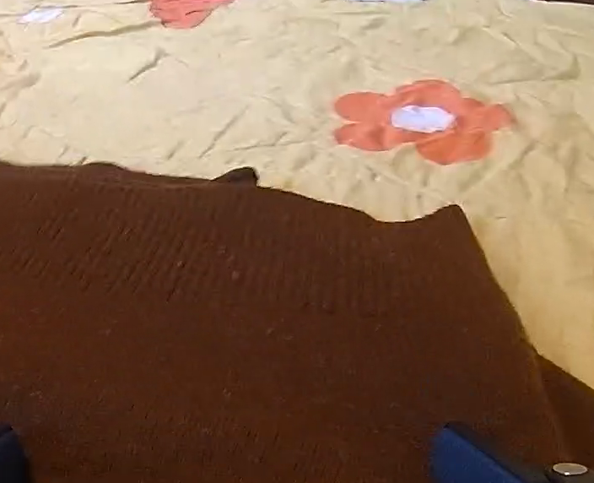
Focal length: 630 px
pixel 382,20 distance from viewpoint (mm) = 477
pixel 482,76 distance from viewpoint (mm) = 372
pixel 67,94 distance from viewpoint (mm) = 371
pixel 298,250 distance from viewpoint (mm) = 203
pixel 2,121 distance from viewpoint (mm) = 342
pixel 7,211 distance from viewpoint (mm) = 225
